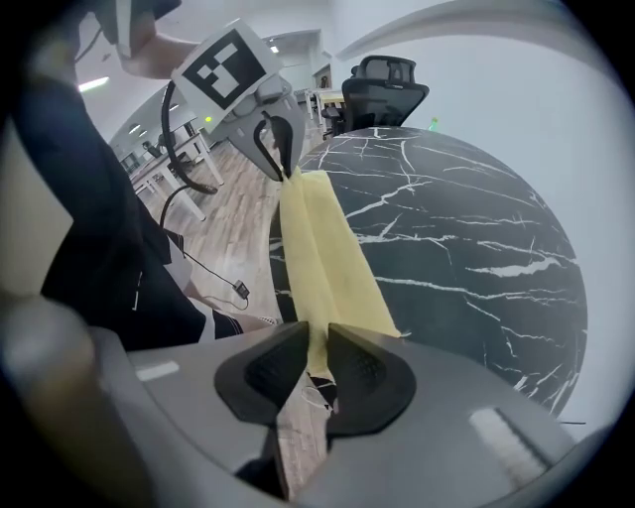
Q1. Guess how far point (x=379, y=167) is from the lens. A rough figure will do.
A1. approx. 25 cm

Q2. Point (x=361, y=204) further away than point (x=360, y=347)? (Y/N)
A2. Y

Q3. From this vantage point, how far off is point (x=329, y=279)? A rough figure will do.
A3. approx. 14 cm

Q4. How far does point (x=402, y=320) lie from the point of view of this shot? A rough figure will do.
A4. approx. 12 cm

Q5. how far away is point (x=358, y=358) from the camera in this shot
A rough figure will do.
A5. approx. 7 cm

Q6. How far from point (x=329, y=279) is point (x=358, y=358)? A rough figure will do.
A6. approx. 8 cm

